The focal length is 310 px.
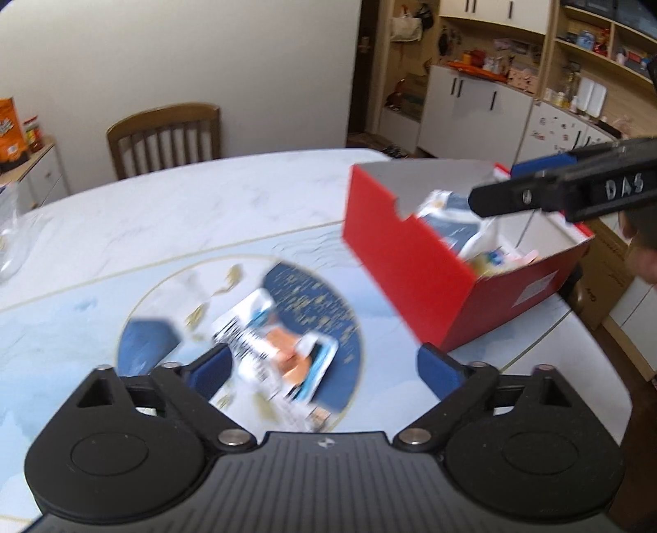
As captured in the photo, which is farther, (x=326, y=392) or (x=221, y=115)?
(x=221, y=115)

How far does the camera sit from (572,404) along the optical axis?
6.0cm

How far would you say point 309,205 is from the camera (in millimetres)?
473

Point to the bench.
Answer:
(205, 213)

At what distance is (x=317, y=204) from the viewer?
478 mm

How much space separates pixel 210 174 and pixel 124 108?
0.758 m

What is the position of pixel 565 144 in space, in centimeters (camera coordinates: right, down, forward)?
(144.3, -77.3, 130.1)

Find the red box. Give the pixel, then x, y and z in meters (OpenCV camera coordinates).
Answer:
(419,267), at (0.085, -0.006, 0.268)

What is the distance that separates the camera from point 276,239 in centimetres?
40.3

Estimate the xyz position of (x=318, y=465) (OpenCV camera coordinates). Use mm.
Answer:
(-1, 37, 52)

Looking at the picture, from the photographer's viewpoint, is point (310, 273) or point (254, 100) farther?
point (254, 100)

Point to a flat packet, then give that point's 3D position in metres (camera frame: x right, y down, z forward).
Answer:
(279, 357), at (-0.038, 0.071, 0.252)

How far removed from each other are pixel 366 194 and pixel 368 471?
30.6 centimetres

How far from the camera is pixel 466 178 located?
0.431 meters

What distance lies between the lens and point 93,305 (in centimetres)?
28.8

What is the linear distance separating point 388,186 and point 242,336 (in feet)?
0.853

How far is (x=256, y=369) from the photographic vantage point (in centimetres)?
25.0

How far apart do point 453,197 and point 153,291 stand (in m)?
0.366

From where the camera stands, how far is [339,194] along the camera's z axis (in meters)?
0.508

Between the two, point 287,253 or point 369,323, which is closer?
point 369,323
